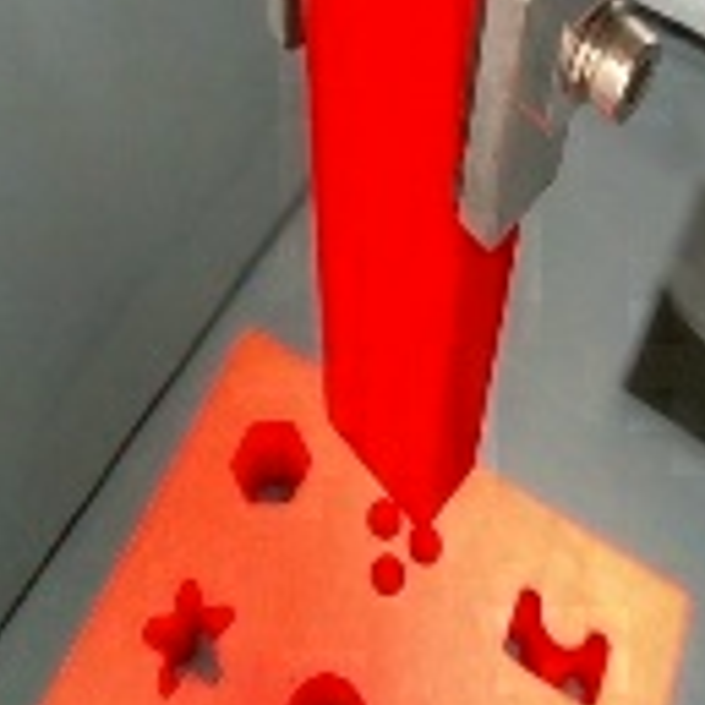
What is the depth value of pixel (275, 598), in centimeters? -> 38.1 cm
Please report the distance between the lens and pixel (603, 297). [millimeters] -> 507 mm
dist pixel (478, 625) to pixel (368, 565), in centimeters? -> 5.1 cm
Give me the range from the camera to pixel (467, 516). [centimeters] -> 39.7 cm
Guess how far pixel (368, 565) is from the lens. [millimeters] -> 387 mm
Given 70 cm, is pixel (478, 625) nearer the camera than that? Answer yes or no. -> yes
